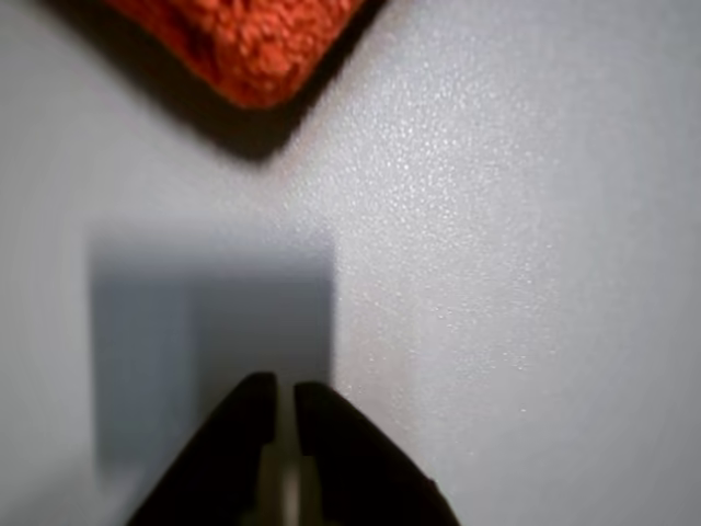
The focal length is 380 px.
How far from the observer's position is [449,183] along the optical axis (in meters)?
0.08

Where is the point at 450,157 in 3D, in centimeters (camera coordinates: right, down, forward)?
(2.8, -2.8, 8.1)

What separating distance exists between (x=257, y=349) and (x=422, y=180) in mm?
52

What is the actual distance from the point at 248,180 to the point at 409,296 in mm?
43

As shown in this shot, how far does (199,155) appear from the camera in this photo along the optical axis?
0.08 m

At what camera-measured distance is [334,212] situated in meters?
0.08

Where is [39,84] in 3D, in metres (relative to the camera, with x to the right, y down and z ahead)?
(-0.060, -0.043, 0.081)

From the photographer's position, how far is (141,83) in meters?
0.08

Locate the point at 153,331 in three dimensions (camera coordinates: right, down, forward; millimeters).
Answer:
(-37, 10, 86)

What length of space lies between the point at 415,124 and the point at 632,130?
45 mm

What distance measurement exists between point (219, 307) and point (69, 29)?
67 mm

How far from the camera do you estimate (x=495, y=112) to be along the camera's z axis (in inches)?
3.13

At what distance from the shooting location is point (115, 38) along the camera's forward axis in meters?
0.08

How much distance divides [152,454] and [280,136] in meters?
0.08

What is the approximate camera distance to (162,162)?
82mm

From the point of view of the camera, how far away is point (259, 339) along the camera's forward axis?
0.09 metres

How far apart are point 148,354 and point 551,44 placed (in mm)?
109

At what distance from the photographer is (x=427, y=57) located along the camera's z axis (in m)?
0.08
